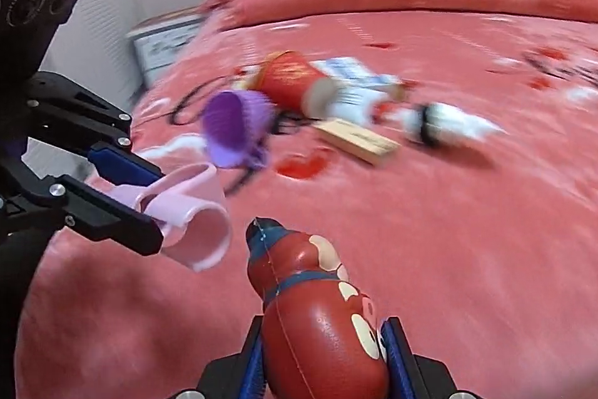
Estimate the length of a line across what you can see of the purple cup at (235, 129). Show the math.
Real size ≈ 7.7 cm
Edge pixels: (225, 169), (246, 90)
Size in pixels = √((246 - 225)² + (169 - 90)²) = 82 px
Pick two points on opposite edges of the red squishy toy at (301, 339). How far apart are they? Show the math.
Real size ≈ 3.2 cm
Edge pixels: (261, 347), (375, 326)
Size in pixels = √((375 - 261)² + (347 - 326)²) = 116 px
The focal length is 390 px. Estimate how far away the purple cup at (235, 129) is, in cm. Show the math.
Depth = focal length × real size / size in pixels = 390 × 7.7 / 82 = 36.6 cm
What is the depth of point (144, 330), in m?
0.23
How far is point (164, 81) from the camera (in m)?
0.60
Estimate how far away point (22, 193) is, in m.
0.12
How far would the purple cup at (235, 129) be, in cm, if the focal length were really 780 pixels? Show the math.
Depth = focal length × real size / size in pixels = 780 × 7.7 / 82 = 73.2 cm
